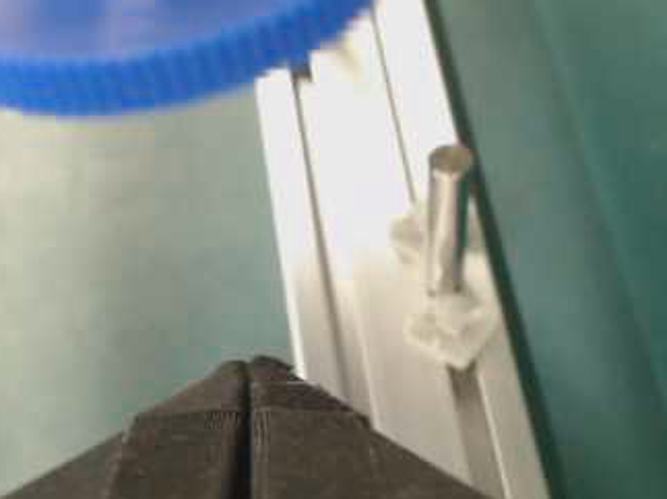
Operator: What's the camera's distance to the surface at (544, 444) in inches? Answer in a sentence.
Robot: The surface at (544, 444) has a depth from the camera of 13.9 inches.
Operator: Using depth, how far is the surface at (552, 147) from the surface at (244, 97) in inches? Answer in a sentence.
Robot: The Euclidean distance from the surface at (552, 147) to the surface at (244, 97) measures 4.0 inches.
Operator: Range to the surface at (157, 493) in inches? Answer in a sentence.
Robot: The surface at (157, 493) lies at roughly 4.3 inches from the camera.
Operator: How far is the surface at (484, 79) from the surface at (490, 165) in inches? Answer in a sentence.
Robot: The estimated distance from the surface at (490, 165) to the surface at (484, 79) is 1.4 inches.
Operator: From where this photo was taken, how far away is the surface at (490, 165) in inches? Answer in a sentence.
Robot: The surface at (490, 165) lies at roughly 16.3 inches from the camera.
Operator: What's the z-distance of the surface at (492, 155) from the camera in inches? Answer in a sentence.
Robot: Measured from the camera, the surface at (492, 155) is 16.4 inches away.
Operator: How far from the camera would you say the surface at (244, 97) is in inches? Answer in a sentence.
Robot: The distance between the lens and the surface at (244, 97) is 17.5 inches.
